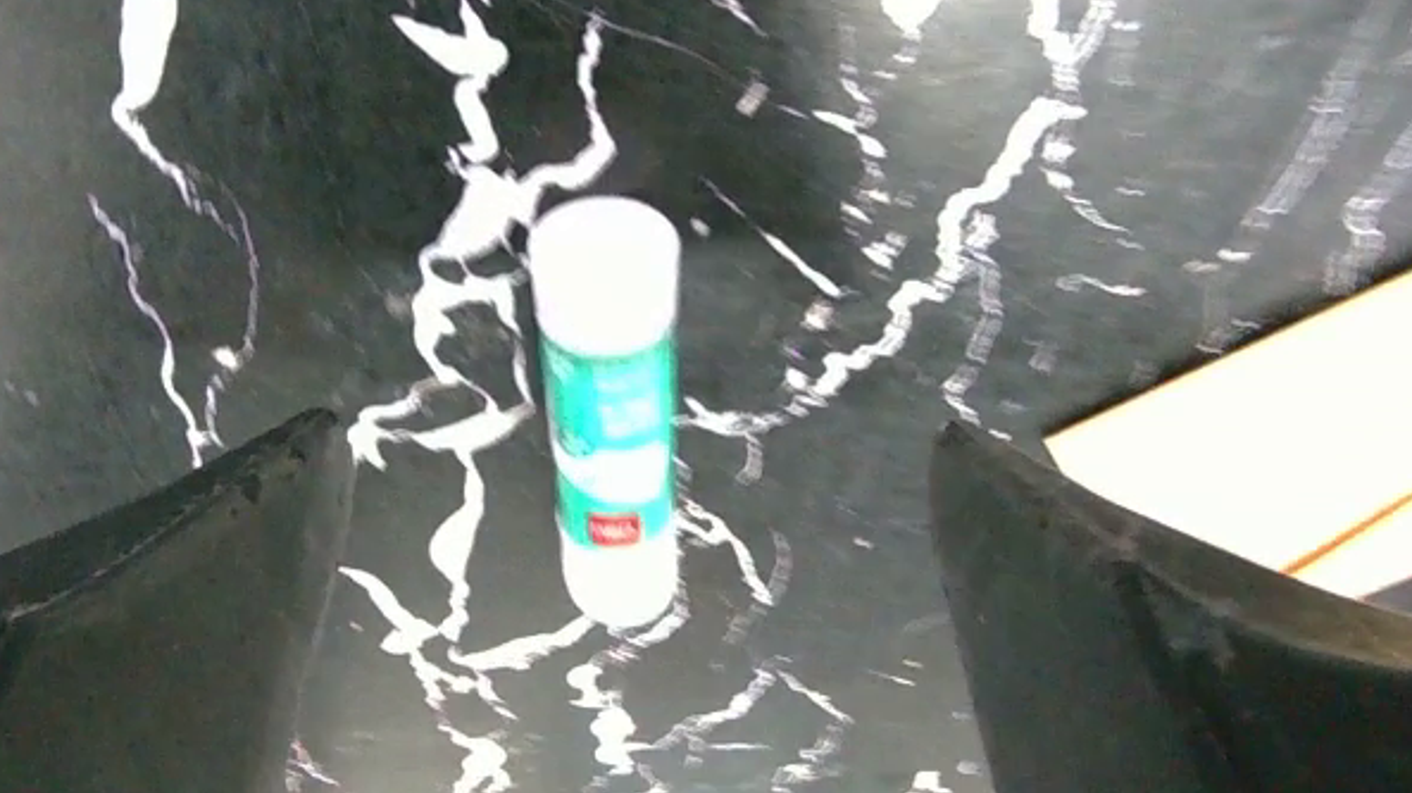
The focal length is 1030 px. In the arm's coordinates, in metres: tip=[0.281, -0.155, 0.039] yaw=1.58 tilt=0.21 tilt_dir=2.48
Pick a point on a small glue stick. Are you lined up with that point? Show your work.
Small glue stick: pixel (603, 241)
Where the gripper would land: (632, 423)
Offset right in the picture: about -0.002 m
Offset up in the picture: about 0.026 m
Picture right, in the arm's axes = (cos(yaw), sin(yaw)) = (cos(1.58), sin(1.58)) = (-0.009, 1.000)
Picture up, in the arm's axes = (-sin(yaw), cos(yaw)) = (-1.000, -0.009)
Move = offset right * picture right + offset up * picture up = -0.002 * (-0.009, 1.000) + 0.026 * (-1.000, -0.009) = (-0.026, -0.002) m
Target = tip + move = (0.281, -0.155) + (-0.026, -0.002) = (0.255, -0.157) m
Distance to move = sqrt((-0.026)^2 + (-0.002)^2) = 0.026 m
Lined up (within 0.02 m)? 0.026 >= 0.02, so no
